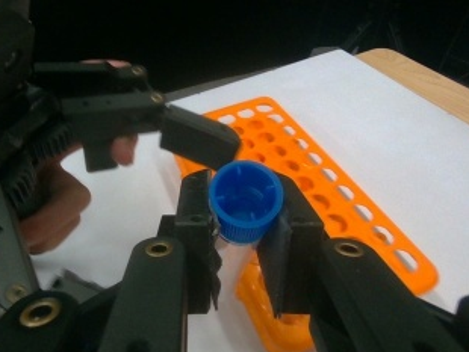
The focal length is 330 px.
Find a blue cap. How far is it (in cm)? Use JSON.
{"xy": [245, 188], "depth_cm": 8.9}
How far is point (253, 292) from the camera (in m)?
0.223
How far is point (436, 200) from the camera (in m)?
0.314
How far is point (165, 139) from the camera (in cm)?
16.9
